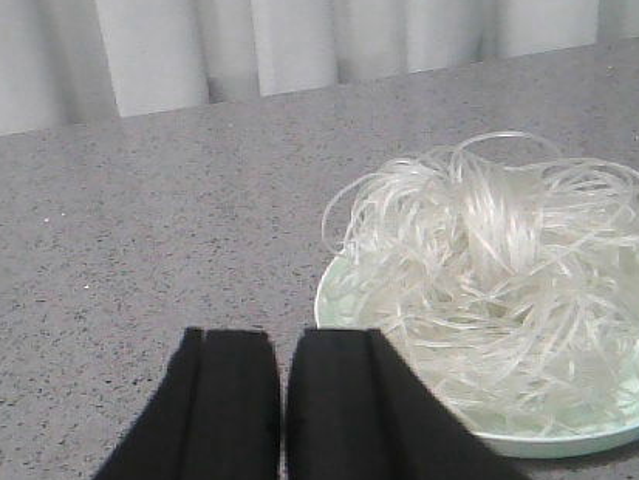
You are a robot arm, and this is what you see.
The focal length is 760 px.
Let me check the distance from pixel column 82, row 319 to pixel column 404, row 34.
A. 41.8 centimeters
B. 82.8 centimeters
A. 41.8 centimeters
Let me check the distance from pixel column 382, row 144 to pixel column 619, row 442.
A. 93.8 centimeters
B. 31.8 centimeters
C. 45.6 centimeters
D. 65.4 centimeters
B. 31.8 centimeters
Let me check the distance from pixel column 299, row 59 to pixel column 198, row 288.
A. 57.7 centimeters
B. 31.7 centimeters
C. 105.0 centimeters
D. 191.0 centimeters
B. 31.7 centimeters
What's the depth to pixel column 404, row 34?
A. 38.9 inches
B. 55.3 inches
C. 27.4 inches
C. 27.4 inches
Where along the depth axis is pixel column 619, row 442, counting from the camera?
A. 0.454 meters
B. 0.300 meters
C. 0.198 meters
B. 0.300 meters
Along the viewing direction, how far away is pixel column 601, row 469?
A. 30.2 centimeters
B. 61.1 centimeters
A. 30.2 centimeters
